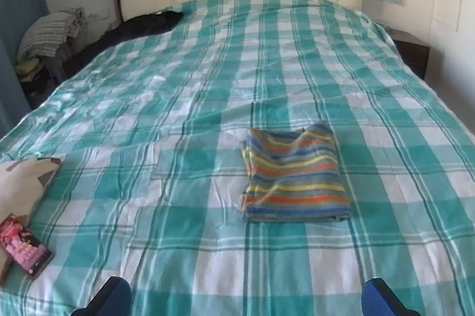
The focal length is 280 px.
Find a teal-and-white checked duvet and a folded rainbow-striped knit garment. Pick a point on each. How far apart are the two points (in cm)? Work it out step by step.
Teal-and-white checked duvet: at (203, 284), depth ≈ 38.6 cm
Folded rainbow-striped knit garment: at (293, 176), depth ≈ 51.1 cm
Difference in the image plane ≈ 22.4 cm
Depth difference = 51.1 - 38.6 = 12.5 cm
Distance = √(difference in the image plane² + depth difference²) = √(22.4² + 12.5²) = 25.7 cm
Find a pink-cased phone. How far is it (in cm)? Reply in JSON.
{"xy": [23, 246], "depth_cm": 42.1}
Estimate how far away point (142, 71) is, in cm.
107.5
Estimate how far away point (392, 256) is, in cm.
38.7
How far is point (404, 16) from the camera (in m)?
1.46
